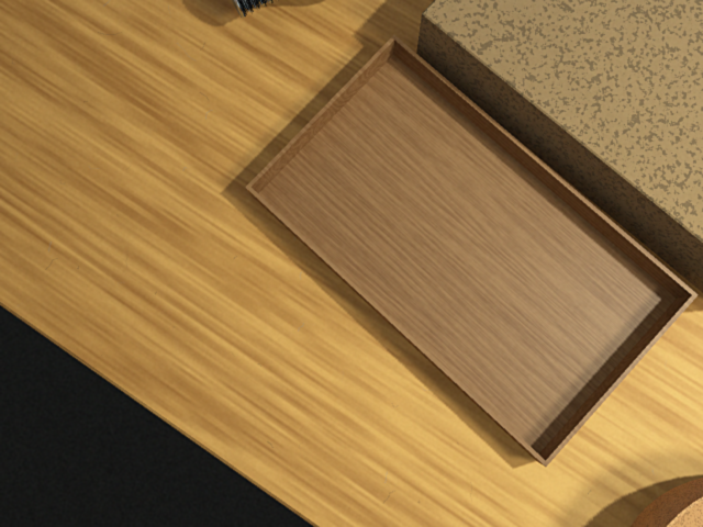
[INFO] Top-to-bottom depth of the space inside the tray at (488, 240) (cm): 1.9
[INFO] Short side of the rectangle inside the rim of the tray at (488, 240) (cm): 11.5
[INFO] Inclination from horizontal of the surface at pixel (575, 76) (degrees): 0
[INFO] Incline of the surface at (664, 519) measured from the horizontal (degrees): 89
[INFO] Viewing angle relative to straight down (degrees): 9
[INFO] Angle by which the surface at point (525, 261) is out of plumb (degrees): 90
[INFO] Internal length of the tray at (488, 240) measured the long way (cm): 20.9
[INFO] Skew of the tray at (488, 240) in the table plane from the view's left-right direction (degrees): 43
